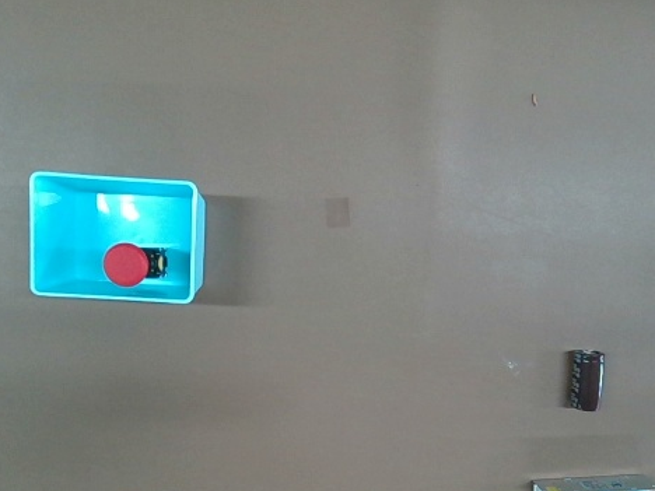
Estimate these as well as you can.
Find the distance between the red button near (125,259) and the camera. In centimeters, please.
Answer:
47 cm.
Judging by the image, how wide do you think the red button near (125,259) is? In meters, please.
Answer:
0.04 m.
